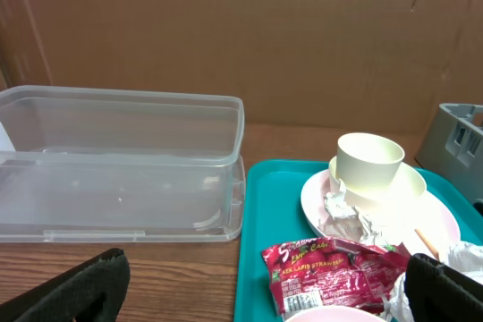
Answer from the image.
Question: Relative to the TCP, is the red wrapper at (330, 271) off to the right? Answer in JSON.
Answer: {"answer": true}

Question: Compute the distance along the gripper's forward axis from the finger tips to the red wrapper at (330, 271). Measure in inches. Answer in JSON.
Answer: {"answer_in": 5}

